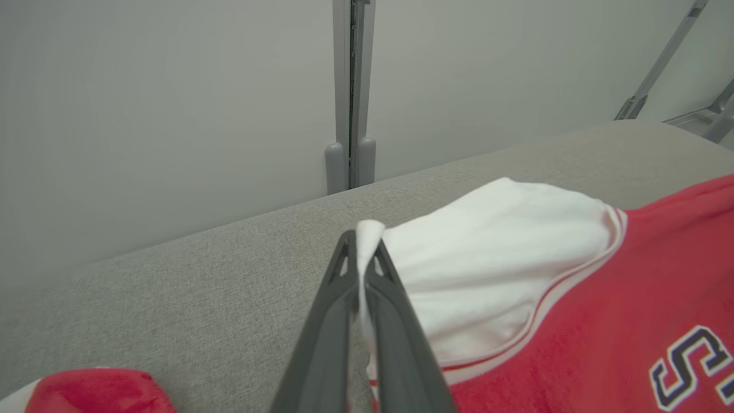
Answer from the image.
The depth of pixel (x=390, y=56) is 49 centimetres.
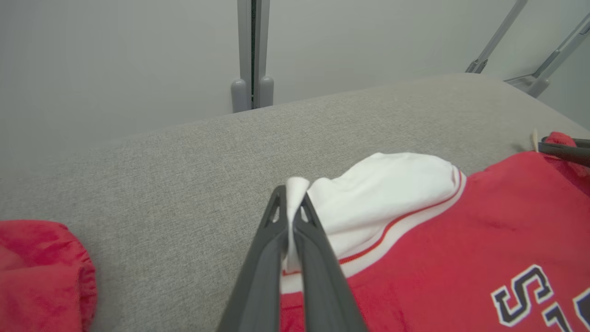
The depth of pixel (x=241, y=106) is 58 centimetres.
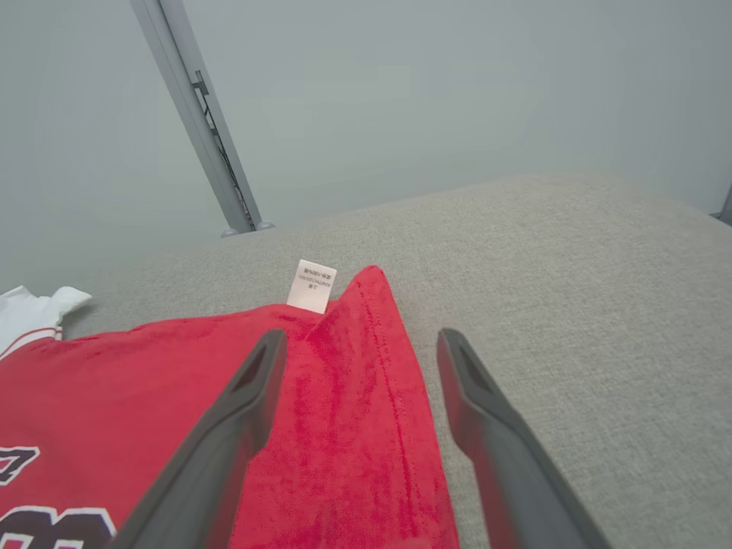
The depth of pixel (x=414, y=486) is 14 centimetres.
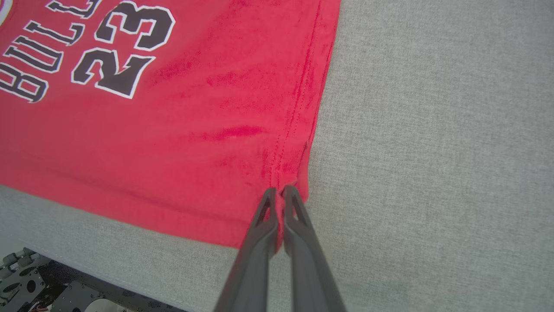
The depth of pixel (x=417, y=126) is 15 centimetres.
